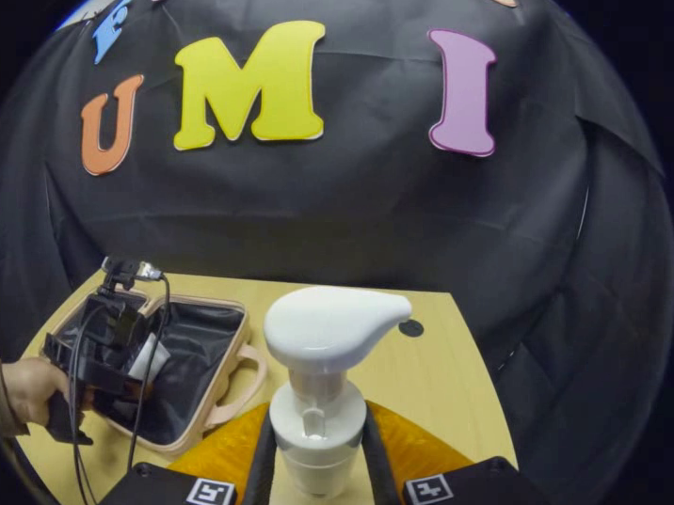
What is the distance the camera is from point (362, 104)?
590 millimetres

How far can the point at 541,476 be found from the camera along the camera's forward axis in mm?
572

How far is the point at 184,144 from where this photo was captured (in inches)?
24.50

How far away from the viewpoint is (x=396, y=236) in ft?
2.320

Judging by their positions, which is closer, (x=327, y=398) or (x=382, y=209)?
(x=327, y=398)

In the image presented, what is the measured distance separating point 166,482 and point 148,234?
81.2 centimetres

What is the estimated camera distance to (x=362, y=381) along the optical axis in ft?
1.552

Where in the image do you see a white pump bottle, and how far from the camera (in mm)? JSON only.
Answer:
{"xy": [327, 331], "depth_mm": 91}

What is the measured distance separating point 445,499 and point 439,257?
0.721 metres

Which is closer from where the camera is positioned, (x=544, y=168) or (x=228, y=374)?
(x=228, y=374)

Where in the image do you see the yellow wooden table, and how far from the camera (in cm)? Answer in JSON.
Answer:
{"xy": [440, 378], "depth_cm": 48.4}

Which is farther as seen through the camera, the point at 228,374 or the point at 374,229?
the point at 374,229

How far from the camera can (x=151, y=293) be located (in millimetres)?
662

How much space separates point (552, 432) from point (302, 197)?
1080 millimetres

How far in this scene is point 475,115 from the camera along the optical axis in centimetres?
58.6

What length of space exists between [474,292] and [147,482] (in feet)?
2.752

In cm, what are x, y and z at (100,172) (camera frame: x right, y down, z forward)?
(-64.5, -29.5, 65.8)

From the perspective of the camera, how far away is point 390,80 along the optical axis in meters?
0.567

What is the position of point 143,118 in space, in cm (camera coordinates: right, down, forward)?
(-45.7, -40.6, 59.3)
